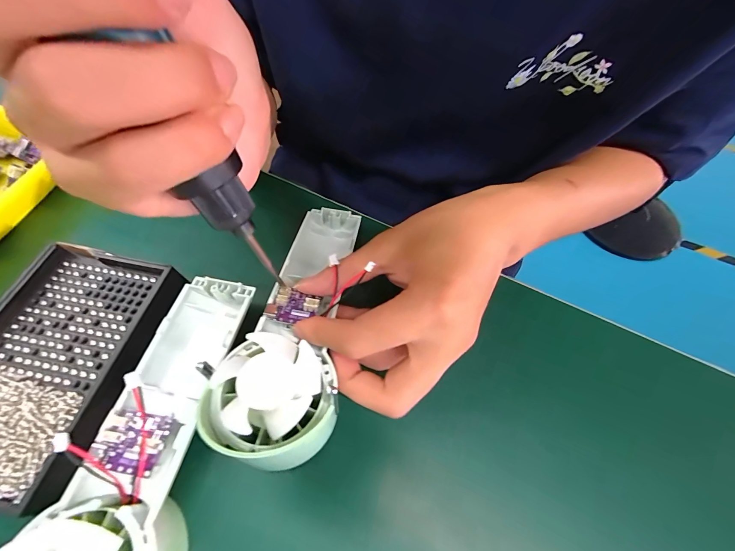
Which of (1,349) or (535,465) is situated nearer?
(1,349)

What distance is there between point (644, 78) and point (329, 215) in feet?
0.755

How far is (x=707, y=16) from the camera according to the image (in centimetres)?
17.5

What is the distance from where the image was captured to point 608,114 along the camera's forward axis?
22.7 centimetres

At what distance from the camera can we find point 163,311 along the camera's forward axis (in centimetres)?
19.9

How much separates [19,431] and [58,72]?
0.606 feet

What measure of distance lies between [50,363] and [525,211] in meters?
0.305

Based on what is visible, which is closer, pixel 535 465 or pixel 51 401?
pixel 51 401

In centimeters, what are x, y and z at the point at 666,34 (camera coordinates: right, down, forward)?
(18.2, -14.6, 19.0)

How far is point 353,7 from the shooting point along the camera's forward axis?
0.757ft

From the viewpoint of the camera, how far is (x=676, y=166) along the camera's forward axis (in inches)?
10.40

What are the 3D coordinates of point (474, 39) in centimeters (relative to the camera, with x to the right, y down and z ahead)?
(7.6, -16.7, 22.2)

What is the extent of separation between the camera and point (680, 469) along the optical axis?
11.02 inches

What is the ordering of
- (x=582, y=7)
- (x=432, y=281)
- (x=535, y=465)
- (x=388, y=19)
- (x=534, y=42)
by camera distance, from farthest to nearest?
(x=535, y=465)
(x=388, y=19)
(x=534, y=42)
(x=582, y=7)
(x=432, y=281)

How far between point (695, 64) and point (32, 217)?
0.479 meters

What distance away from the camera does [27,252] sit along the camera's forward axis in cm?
24.2

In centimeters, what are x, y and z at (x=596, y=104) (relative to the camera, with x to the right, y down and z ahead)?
(17.0, -12.7, 23.2)

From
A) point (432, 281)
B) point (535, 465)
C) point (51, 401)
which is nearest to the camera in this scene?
point (432, 281)

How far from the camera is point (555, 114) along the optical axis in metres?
0.255

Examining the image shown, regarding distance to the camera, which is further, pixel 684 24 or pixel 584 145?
pixel 584 145

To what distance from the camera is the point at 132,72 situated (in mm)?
80

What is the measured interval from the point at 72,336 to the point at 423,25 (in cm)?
31.4

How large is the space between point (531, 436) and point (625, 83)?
0.519 m
